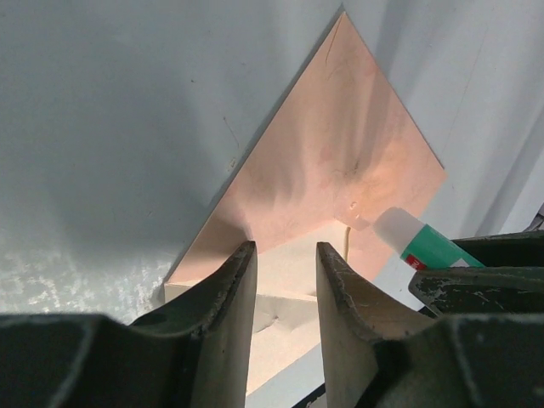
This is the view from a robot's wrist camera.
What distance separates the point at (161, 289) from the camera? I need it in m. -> ~0.135 meters
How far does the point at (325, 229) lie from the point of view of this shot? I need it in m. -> ~0.184 meters
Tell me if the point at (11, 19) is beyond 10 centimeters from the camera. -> no
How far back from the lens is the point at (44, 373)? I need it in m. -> ~0.032 meters
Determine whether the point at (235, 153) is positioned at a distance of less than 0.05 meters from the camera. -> no
